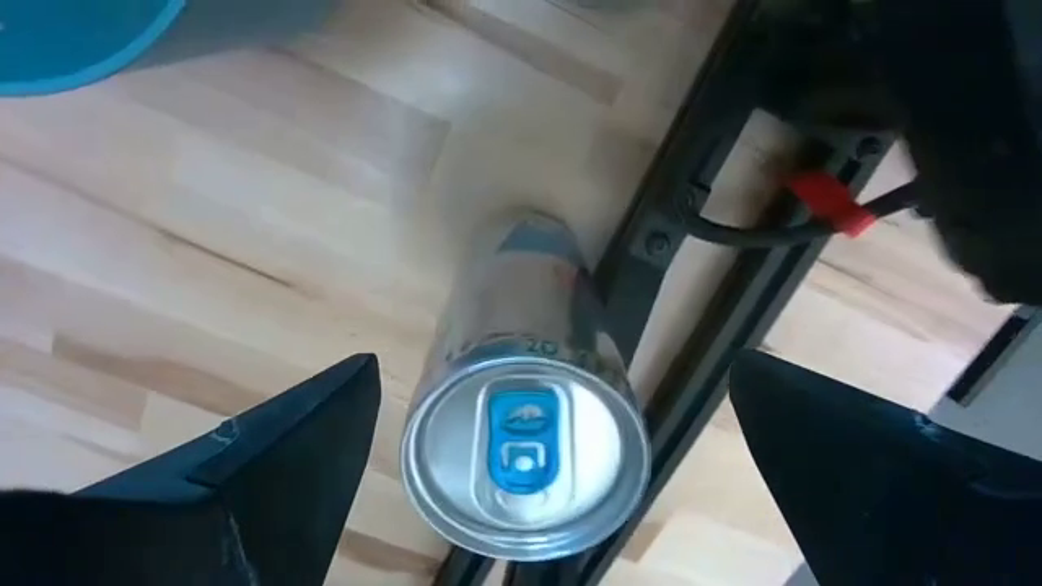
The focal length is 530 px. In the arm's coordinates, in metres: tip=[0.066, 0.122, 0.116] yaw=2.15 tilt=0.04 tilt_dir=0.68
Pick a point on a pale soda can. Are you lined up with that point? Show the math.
Pale soda can: pixel (525, 427)
Where the gripper would land: (568, 379)
Offset right in the picture ≈ -0.009 m
Offset up in the picture ≈ -0.007 m
Picture right, in the arm's axes = (cos(yaw), sin(yaw)) = (cos(2.15), sin(2.15)) = (-0.547, 0.837)
Picture up, in the arm's axes = (-sin(yaw), cos(yaw)) = (-0.837, -0.547)
Move = offset right × picture right + offset up × picture up = -0.009 × (-0.547, 0.837) + (-0.007) × (-0.837, -0.547) = (0.011, -0.004) m
New position = tip + move = (0.066, 0.122) + (0.011, -0.004) = (0.077, 0.118) m
Distance to move = √(0.011² + (-0.004)²) = 0.012 m
Lined up (within 0.02 m)? 0.012 < 0.02, so yes
